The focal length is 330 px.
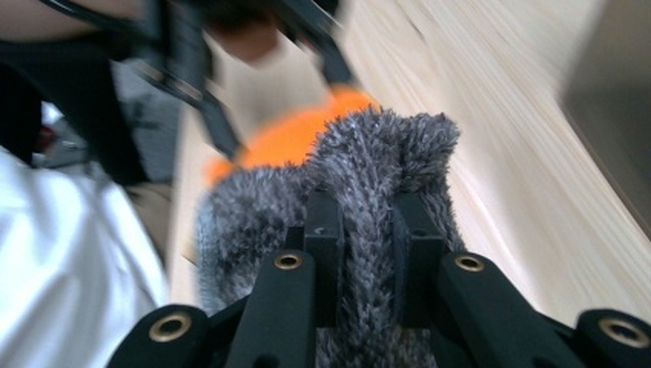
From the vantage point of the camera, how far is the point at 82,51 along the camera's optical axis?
32.8 centimetres

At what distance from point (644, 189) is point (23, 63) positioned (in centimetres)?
56.1

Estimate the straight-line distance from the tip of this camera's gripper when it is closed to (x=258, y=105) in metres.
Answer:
0.24

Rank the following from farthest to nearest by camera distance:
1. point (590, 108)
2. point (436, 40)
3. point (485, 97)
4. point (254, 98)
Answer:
point (436, 40)
point (254, 98)
point (485, 97)
point (590, 108)

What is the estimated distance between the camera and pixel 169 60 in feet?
0.56

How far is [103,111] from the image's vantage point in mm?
428

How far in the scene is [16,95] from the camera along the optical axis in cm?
95.5

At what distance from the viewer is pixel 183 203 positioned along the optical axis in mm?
265

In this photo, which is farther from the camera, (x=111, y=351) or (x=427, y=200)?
(x=111, y=351)

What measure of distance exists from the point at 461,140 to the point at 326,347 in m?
0.24

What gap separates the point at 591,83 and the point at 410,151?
0.25 meters

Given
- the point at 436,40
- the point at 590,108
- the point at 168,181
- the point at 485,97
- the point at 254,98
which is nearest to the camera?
the point at 590,108

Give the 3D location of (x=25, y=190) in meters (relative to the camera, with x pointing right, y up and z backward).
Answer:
(-0.274, -0.006, -0.302)

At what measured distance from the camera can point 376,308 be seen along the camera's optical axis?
78 millimetres

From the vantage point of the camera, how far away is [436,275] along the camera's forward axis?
72 millimetres

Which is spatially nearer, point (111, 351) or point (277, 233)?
point (277, 233)

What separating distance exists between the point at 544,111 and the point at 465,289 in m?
0.29

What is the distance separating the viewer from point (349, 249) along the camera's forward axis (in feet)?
0.27

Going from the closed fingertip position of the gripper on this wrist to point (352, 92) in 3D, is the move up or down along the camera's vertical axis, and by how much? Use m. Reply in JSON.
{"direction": "up", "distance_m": 0.050}

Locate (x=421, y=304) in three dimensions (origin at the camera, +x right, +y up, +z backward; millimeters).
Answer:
(22, -27, -75)

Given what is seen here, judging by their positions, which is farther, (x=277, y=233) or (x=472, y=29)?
(x=472, y=29)

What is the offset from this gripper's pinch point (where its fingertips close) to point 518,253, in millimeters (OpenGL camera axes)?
(117, -39, -104)

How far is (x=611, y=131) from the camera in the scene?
23.3cm

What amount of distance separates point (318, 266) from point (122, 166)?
0.53 m

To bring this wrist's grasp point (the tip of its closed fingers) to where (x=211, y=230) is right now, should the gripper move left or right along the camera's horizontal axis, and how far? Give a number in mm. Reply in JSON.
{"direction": "left", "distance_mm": 38}

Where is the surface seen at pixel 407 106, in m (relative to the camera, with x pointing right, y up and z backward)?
(0.076, 0.072, -0.308)

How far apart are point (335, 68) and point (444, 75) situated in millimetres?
205
